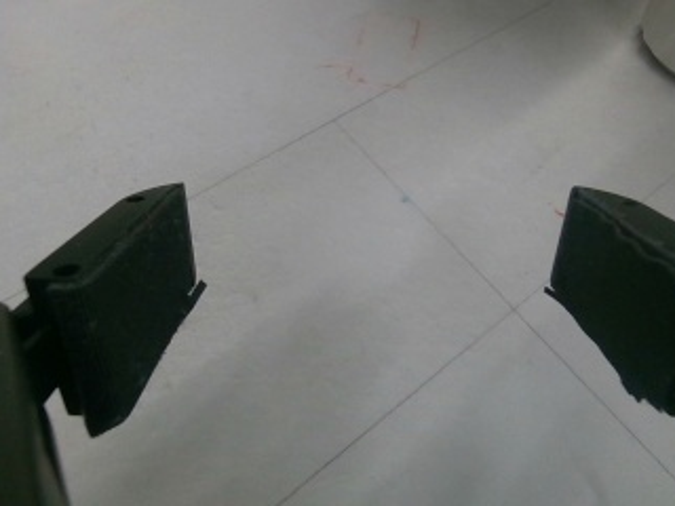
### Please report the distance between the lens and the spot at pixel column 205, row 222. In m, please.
0.149 metres

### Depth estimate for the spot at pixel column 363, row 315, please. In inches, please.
5.4 inches

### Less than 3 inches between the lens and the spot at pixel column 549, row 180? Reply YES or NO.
NO

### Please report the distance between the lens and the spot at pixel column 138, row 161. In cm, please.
16.0 centimetres

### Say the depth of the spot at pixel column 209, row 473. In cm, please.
11.6 centimetres

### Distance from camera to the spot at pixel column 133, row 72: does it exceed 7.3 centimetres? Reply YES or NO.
YES

